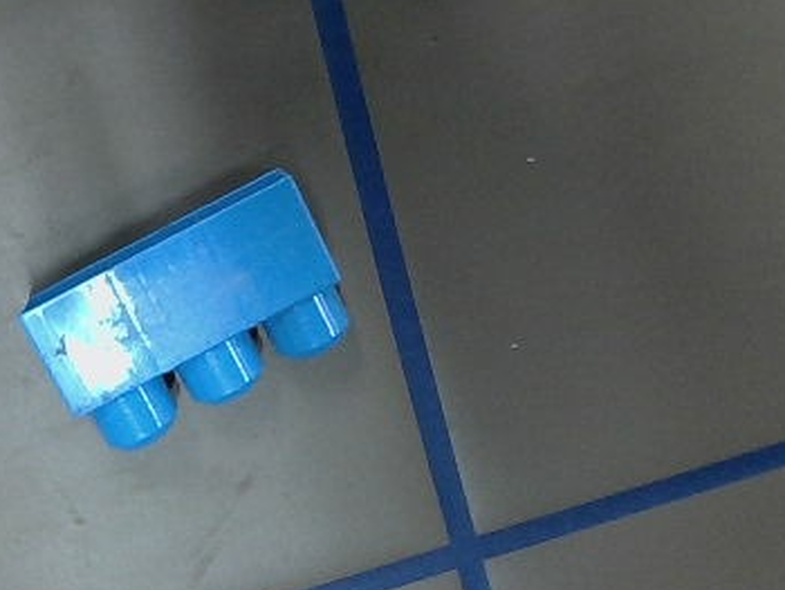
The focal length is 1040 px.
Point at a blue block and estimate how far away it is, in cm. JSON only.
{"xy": [178, 301], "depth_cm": 32.4}
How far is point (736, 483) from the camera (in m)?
0.383
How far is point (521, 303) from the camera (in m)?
0.364
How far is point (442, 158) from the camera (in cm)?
35.3
